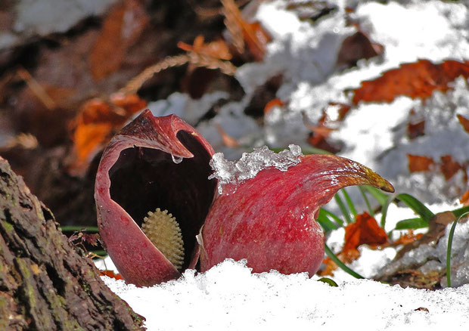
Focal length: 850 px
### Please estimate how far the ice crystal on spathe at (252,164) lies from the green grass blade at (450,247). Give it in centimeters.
13.3

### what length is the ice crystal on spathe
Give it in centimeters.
5.2

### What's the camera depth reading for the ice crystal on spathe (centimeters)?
45.8

